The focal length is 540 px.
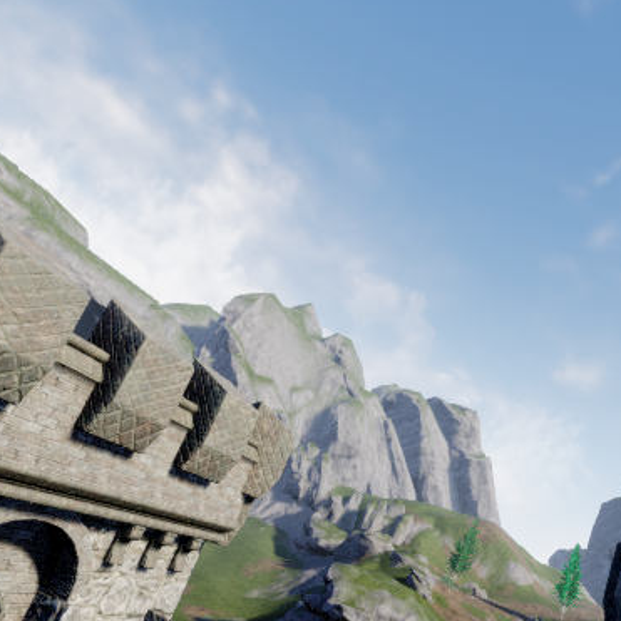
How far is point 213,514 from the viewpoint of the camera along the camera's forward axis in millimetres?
12248

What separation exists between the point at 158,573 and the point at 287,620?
46.2 m

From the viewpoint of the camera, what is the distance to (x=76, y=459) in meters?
9.10

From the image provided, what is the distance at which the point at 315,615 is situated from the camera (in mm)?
48058

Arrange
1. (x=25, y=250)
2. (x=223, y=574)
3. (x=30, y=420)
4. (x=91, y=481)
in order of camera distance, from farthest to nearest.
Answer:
(x=223, y=574) → (x=91, y=481) → (x=30, y=420) → (x=25, y=250)

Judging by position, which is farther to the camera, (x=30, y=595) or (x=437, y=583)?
(x=437, y=583)

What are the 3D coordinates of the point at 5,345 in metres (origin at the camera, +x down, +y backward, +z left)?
(0.53, -7.45, 3.85)

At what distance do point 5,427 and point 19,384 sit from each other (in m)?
0.83

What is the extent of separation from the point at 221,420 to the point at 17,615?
506cm

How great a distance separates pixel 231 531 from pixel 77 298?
7.43 meters

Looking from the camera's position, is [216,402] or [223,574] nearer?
[216,402]

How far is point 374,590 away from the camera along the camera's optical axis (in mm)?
46933

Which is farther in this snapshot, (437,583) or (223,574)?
(223,574)

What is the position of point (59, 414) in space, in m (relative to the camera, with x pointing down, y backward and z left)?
(1.69, -8.77, 3.86)

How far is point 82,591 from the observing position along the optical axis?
32.9 feet

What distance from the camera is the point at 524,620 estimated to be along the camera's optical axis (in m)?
60.3

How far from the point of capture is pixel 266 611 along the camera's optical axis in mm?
61423

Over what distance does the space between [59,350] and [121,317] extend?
1.83 meters

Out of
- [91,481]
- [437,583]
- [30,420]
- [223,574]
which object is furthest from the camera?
[223,574]

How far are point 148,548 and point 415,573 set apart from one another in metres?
54.1

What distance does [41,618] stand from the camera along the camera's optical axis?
985 cm

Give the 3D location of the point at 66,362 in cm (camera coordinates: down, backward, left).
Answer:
(87, -866, 365)

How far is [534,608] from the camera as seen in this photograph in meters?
67.0
